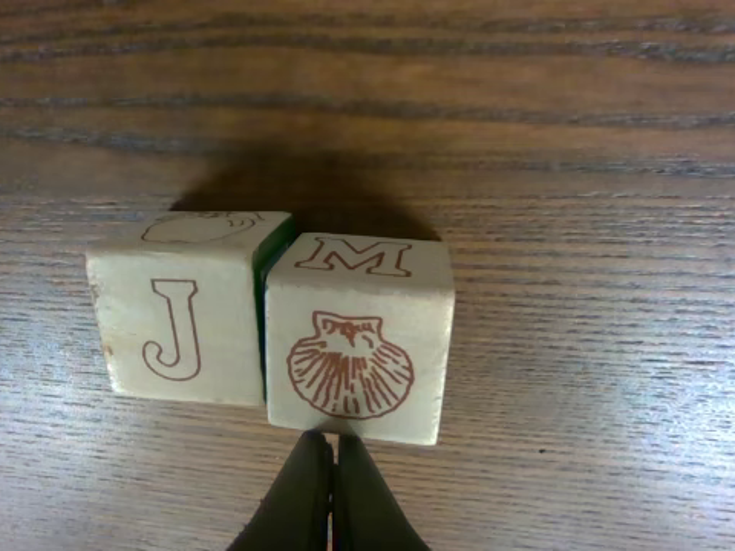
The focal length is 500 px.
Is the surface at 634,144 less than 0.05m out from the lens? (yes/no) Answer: no
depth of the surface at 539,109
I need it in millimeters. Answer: 96mm
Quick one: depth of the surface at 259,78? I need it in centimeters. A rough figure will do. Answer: 10cm
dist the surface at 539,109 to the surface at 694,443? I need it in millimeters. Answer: 82mm
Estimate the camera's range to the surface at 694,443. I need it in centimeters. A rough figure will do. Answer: 12cm
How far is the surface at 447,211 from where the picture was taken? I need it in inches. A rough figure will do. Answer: 4in
